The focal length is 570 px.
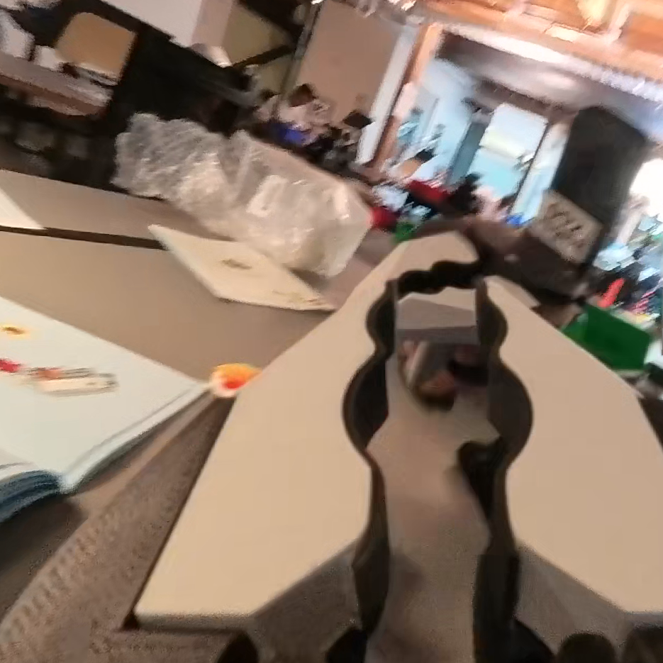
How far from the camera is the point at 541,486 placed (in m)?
0.074

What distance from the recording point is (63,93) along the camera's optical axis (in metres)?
2.315

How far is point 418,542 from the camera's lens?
0.280 m

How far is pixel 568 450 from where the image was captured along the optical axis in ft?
0.259

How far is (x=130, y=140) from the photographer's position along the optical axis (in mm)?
679

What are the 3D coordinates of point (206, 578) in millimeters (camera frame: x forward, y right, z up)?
(71, -13, -29)

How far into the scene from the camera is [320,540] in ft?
0.238

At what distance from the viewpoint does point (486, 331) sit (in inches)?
4.78

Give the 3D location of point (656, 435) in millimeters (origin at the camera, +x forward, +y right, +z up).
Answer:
(79, 50, -16)

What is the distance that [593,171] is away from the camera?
0.278 metres

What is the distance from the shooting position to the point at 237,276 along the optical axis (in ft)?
1.907
